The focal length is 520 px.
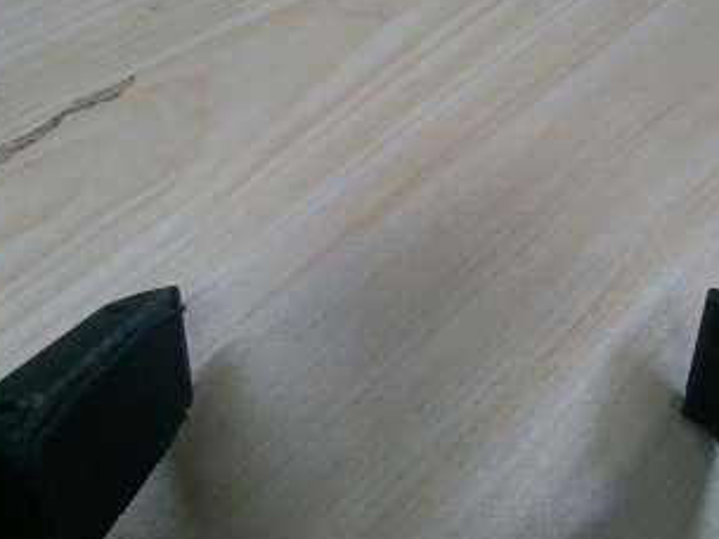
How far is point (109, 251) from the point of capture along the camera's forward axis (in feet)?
0.399

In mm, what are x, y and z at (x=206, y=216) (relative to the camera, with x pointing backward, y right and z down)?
(-124, -36, -13)

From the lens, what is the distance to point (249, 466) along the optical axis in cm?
9.9

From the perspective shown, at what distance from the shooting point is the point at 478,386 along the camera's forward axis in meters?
0.103

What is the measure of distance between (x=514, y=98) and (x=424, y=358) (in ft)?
0.250

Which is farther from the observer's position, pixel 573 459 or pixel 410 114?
pixel 410 114

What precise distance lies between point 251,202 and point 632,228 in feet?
0.297

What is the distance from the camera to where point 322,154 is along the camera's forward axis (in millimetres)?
130

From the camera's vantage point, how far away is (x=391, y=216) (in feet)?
0.399

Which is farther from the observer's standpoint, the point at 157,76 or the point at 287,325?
the point at 157,76

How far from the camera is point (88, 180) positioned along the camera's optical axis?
131 mm

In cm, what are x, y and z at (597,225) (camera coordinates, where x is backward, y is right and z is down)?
(-11.7, 5.6, -1.0)

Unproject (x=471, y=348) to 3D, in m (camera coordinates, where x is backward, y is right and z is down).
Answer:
(-0.106, 0.024, 0.017)

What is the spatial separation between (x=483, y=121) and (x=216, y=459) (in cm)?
10.1

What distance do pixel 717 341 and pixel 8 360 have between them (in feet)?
0.442

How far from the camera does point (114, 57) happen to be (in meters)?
0.149

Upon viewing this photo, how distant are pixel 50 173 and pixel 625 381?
142mm

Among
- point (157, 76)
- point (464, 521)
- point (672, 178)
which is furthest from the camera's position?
point (157, 76)

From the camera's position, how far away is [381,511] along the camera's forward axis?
3.71 inches

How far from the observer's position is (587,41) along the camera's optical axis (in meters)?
0.143

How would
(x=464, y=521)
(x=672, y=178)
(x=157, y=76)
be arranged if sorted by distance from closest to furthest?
1. (x=464, y=521)
2. (x=672, y=178)
3. (x=157, y=76)

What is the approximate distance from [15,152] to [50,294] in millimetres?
44

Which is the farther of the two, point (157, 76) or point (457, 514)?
point (157, 76)
